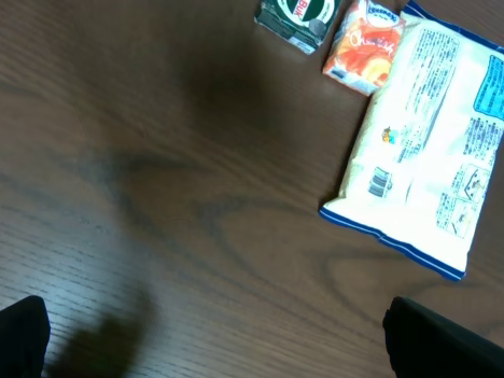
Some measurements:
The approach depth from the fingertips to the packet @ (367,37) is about 26.0cm.
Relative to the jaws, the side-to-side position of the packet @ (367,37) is 13.4cm right.
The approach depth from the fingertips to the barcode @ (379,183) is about 19.9cm.
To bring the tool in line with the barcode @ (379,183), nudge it right.
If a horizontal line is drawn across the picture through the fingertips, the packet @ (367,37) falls above it.
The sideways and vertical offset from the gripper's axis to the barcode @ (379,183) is 14.1cm right and 4.9cm down.
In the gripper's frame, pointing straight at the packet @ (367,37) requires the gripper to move up.
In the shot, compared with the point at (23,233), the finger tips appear lower.
